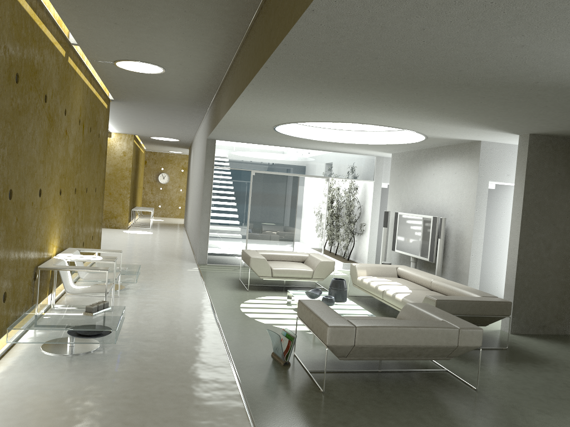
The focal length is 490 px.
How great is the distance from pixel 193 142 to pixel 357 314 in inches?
494

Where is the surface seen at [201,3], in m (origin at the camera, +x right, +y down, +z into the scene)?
(-0.76, -1.90, 4.47)

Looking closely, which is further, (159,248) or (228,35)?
(159,248)

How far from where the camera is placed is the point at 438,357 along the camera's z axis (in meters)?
4.54

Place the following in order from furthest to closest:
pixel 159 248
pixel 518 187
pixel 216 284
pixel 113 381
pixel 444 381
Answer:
pixel 159 248, pixel 216 284, pixel 518 187, pixel 444 381, pixel 113 381

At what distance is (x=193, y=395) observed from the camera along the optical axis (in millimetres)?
3901

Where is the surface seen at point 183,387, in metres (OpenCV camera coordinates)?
(-0.82, 1.42, 4.03)

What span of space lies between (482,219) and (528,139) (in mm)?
1539

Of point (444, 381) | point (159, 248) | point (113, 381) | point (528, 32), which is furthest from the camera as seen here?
point (159, 248)

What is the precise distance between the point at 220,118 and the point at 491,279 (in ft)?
16.5

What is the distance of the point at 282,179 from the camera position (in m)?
10.9

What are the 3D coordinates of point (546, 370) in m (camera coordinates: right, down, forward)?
(2.77, 1.66, 5.23)

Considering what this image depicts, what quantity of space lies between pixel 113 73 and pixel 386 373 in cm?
593

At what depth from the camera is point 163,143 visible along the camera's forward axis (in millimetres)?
19556

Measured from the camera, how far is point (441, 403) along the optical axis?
4110 mm

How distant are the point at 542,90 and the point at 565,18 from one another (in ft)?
5.63

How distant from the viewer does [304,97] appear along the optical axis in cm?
534

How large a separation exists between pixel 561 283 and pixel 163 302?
553 cm

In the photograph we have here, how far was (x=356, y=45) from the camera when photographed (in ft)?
11.2

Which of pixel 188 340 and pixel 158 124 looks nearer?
pixel 188 340

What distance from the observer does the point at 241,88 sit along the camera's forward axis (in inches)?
215

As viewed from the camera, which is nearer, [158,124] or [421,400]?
[421,400]

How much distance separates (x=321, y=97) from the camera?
5.24 meters
